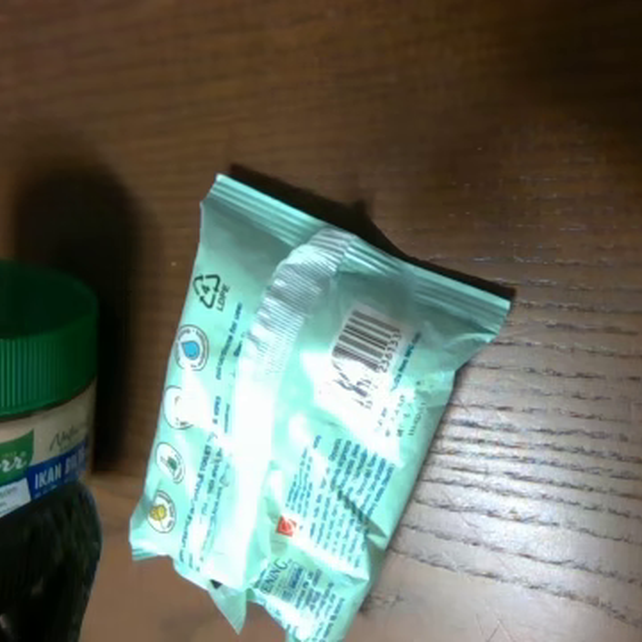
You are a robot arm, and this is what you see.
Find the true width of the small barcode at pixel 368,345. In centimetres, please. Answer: approximately 1.4 cm
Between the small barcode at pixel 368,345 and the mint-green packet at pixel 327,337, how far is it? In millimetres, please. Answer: approximately 11 mm
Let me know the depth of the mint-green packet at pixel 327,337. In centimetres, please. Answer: approximately 14.3 cm
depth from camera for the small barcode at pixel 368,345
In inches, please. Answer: approximately 5.5 in
